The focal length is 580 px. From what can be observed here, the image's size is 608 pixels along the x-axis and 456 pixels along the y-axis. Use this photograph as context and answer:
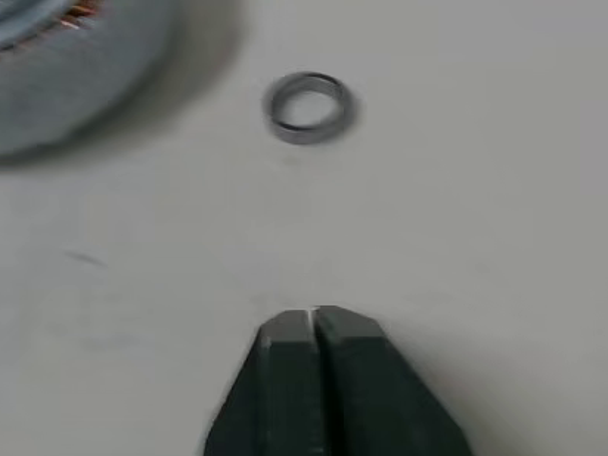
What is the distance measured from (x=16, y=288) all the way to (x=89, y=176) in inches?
1.34

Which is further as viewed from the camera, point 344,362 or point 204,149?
point 204,149

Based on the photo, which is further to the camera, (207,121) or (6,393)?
(207,121)

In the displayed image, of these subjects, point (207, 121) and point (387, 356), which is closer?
point (387, 356)

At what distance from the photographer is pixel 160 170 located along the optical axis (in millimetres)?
144

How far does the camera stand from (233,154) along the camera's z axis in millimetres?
144

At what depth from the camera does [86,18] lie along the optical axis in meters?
0.131

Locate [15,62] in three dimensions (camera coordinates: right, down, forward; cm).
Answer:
(-6.4, -3.7, 12.5)

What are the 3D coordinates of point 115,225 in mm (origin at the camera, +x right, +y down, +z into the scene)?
(-45, -1, 135)

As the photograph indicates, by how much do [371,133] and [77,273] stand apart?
77 mm

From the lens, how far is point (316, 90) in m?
0.153

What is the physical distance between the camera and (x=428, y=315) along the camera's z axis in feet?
0.371

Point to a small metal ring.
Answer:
(309, 105)

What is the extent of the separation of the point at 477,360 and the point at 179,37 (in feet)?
0.401

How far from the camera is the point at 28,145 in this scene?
14.1 centimetres

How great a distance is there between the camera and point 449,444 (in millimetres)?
66

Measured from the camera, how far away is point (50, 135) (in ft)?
0.460

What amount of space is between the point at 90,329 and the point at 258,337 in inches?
1.99
